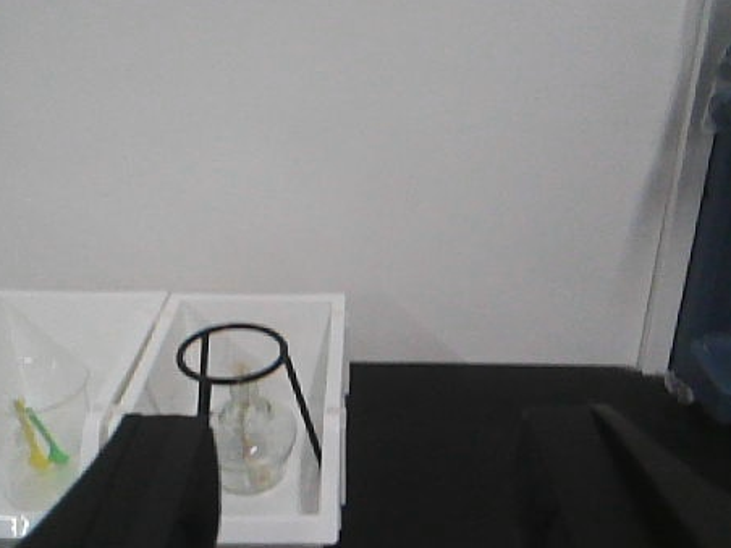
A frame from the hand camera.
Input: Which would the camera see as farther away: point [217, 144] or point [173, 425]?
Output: point [217, 144]
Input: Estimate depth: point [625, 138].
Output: about 69.5 cm
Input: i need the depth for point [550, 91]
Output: about 67.9 cm
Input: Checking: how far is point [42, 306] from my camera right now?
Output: about 70.7 cm
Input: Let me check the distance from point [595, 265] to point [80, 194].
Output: about 48.3 cm
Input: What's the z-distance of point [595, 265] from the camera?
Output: about 75.0 cm
